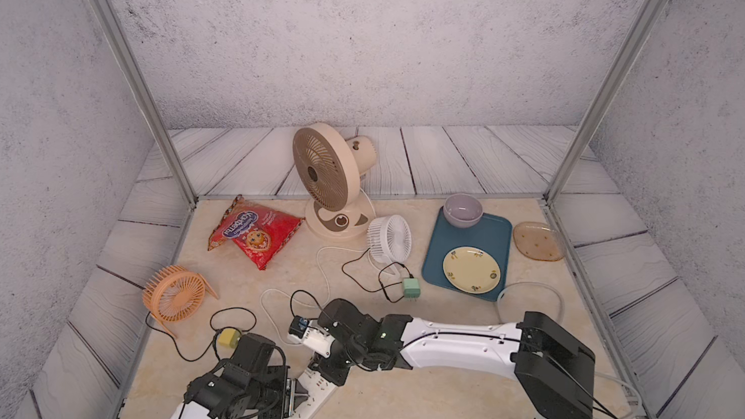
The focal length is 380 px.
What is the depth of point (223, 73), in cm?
96.0
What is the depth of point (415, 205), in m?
1.23
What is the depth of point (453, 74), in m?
0.97
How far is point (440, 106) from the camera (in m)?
1.04
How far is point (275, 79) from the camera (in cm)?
97.4
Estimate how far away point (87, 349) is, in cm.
78.3
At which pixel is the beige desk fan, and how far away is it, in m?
(333, 167), 0.924 m
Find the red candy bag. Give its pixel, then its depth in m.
(263, 234), 1.061 m
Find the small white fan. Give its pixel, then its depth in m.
(390, 237), 0.985 m
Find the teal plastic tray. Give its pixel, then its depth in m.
(491, 233), 1.140 m
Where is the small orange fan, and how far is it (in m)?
(173, 294), 0.895 m
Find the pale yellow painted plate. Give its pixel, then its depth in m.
(469, 269), 1.032 m
